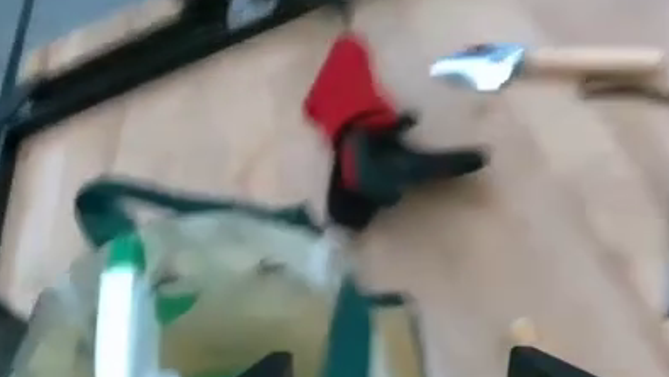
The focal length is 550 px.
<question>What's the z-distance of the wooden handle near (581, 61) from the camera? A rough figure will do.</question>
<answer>40 centimeters.</answer>
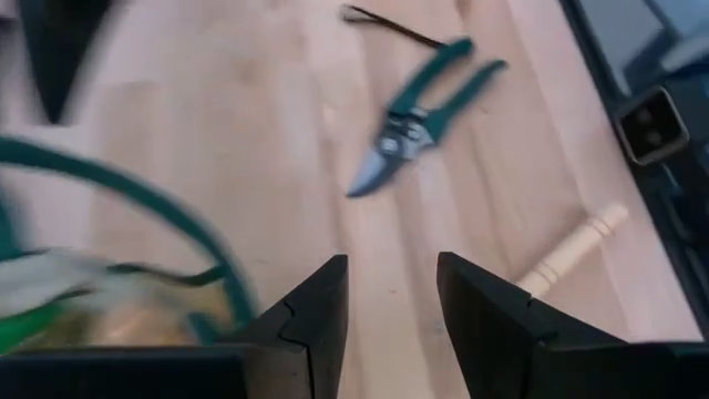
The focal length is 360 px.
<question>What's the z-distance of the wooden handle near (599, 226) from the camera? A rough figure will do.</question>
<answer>24 centimeters.</answer>
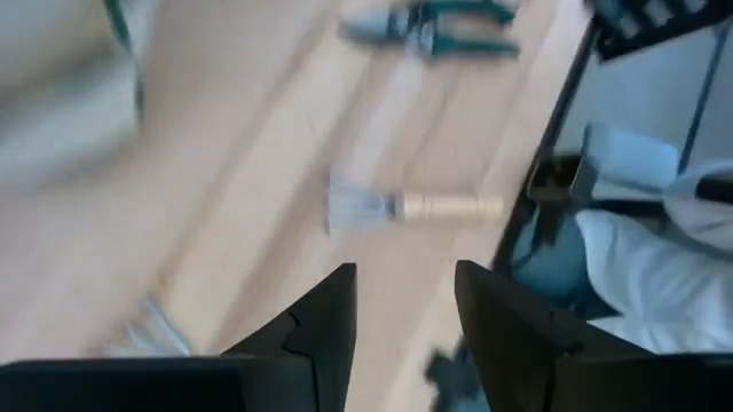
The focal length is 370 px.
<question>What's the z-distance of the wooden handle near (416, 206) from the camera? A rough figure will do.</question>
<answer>27 centimeters.</answer>
